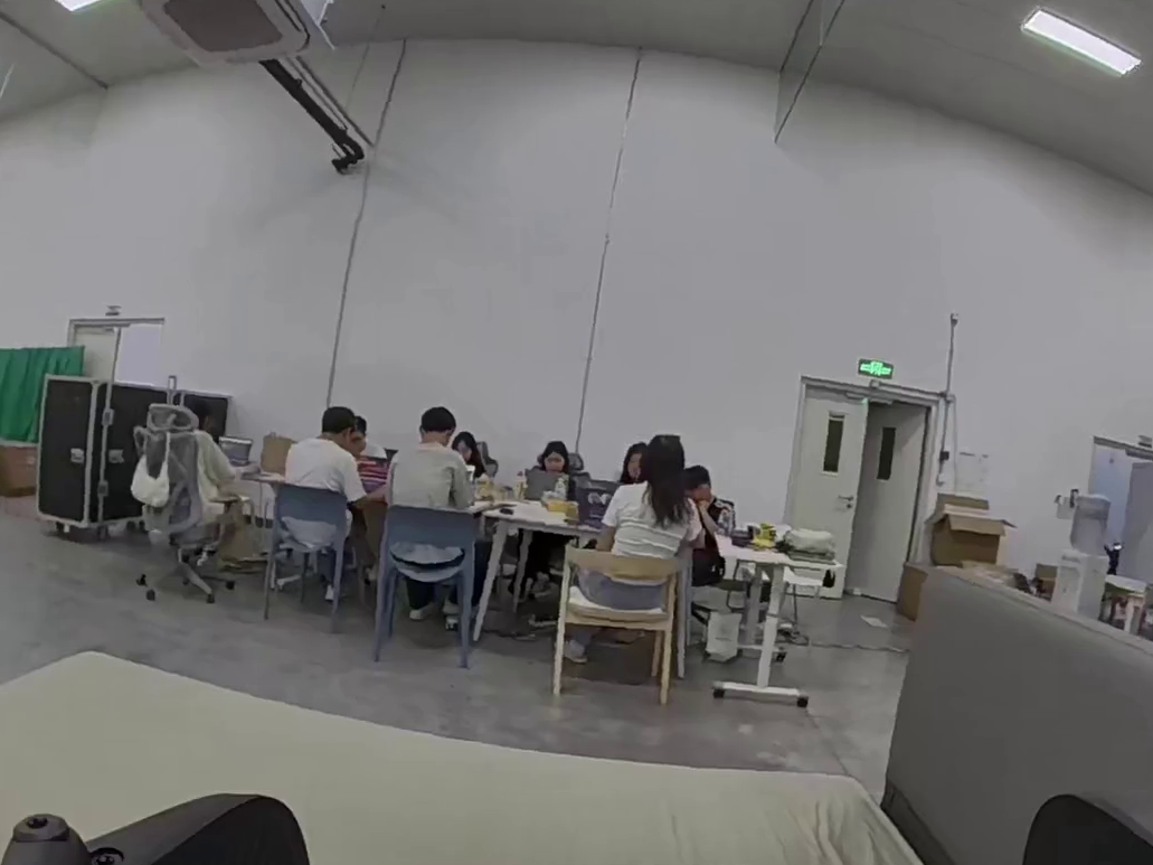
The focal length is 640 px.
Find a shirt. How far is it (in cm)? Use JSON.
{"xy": [638, 536], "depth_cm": 290.0}
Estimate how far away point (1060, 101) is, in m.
5.043
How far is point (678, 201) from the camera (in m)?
5.854
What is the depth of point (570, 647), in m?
3.544
